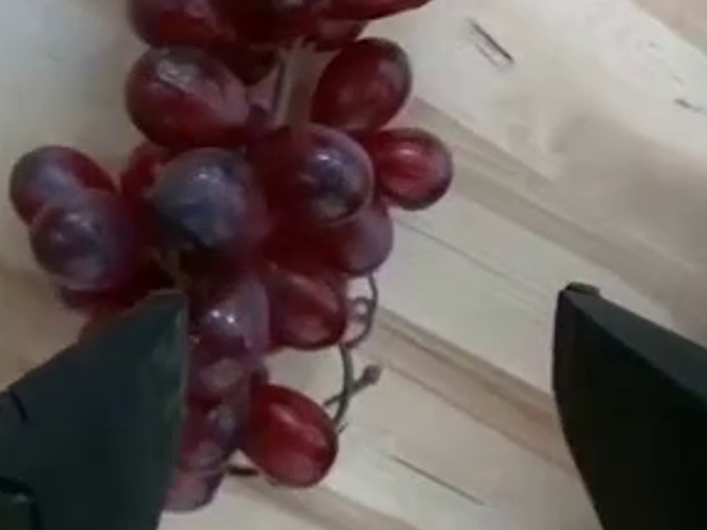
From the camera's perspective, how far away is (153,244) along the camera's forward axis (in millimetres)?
125

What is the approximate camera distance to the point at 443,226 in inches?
6.99

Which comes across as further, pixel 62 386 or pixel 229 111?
pixel 229 111

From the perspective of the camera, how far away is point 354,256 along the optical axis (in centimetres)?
13.4

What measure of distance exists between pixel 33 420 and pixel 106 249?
0.055 meters

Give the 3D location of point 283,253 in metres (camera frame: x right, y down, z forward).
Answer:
(-0.012, -0.002, 0.132)

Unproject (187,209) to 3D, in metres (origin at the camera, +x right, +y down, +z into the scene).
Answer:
(-0.025, -0.008, 0.117)

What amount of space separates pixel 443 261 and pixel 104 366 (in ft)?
0.357

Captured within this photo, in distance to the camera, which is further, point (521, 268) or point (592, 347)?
point (521, 268)

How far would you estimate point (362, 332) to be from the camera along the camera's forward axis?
17.9cm

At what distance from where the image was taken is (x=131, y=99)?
0.125 meters

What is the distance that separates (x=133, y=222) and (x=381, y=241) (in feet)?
0.135

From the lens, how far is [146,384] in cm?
8.6

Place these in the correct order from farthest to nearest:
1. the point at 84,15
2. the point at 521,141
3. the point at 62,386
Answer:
1. the point at 521,141
2. the point at 84,15
3. the point at 62,386

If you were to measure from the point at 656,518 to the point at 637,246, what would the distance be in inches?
4.43

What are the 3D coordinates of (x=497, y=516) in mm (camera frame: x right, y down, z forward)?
(33, 59, 196)

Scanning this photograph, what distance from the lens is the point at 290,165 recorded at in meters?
0.125

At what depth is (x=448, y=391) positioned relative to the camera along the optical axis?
0.186m

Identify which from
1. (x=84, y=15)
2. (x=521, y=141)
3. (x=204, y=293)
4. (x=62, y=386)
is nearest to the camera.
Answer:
(x=62, y=386)

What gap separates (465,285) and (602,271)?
3.3 centimetres

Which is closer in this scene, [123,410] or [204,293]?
[123,410]

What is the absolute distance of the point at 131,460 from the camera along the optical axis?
0.269 ft

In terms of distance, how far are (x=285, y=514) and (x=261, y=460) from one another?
0.052m
